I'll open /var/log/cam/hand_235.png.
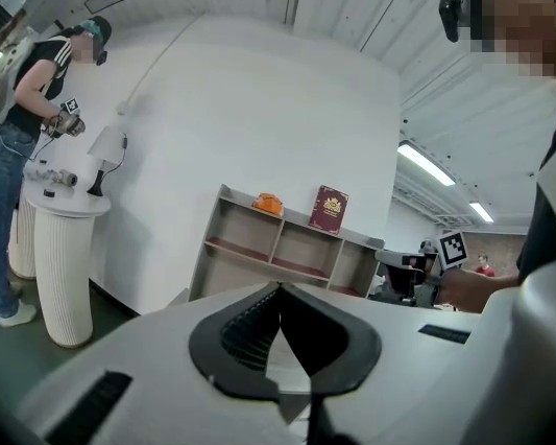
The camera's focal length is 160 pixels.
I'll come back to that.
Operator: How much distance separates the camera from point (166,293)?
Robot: 0.795 metres from the camera.
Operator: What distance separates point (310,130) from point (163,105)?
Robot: approx 0.973 metres
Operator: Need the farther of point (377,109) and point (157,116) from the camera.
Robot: Point (377,109) is further away.
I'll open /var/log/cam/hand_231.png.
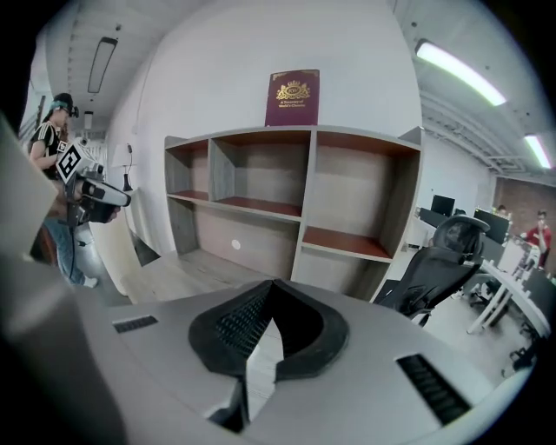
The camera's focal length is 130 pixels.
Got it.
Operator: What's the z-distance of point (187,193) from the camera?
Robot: Approximately 0.515 metres.
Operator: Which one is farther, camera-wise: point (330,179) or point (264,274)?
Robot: Point (264,274) is farther.
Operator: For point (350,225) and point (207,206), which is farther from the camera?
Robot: That would be point (207,206).
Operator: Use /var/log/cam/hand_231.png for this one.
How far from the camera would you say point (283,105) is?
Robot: Somewhere near 0.316 metres.
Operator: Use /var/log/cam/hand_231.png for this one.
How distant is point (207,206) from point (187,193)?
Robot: Close to 0.118 metres.
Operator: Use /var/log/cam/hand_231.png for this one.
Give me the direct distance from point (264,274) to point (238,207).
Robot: ~0.358 metres
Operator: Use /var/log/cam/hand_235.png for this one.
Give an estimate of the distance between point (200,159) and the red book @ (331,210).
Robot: I'd say 0.762 metres.
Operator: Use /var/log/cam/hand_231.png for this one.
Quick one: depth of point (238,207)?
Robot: Roughly 0.380 metres from the viewpoint.
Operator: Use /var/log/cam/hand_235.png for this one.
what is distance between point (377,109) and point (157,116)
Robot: Around 1.524 metres.
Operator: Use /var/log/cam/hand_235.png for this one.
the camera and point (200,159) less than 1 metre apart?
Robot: Yes.
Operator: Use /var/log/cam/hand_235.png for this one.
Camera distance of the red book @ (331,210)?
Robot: About 0.802 metres from the camera.
